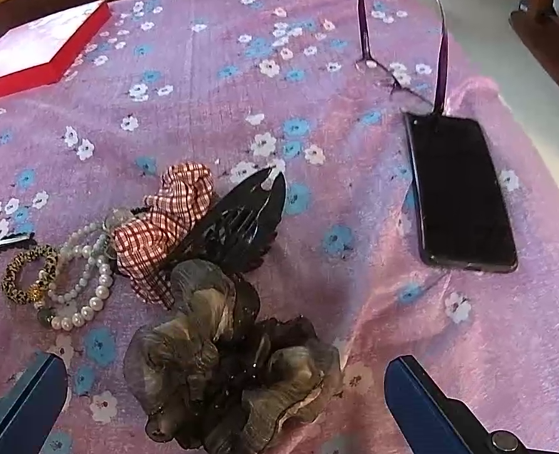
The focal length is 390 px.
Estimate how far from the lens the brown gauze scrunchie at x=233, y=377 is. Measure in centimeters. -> 17.1 cm
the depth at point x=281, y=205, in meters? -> 0.251 m
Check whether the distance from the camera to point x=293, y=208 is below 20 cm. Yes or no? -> No
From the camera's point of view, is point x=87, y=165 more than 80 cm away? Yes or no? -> No
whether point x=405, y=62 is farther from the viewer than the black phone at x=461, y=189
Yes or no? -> Yes
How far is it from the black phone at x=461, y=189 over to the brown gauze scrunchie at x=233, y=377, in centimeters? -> 22.1 cm
